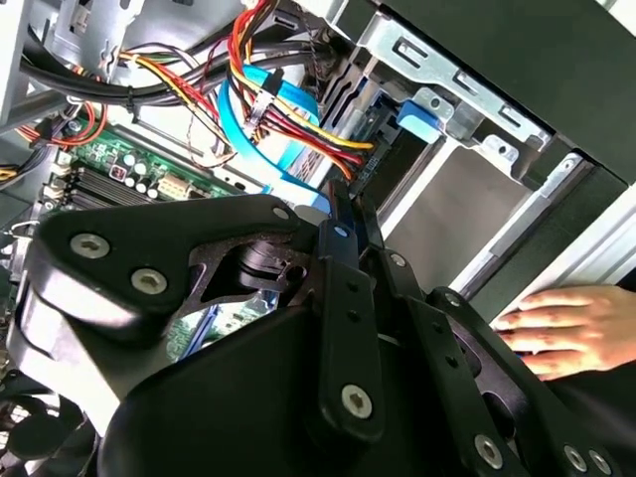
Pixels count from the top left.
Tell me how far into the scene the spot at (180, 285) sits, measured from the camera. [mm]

Around 73 millimetres.

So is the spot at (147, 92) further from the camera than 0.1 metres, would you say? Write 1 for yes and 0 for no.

1

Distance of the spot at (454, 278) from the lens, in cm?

Around 18.4 centimetres.

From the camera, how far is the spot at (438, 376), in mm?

Depth: 79 millimetres.

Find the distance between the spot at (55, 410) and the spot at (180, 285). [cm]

About 35.2 centimetres apart.

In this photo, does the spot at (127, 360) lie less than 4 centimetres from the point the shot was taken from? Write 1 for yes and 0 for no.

0

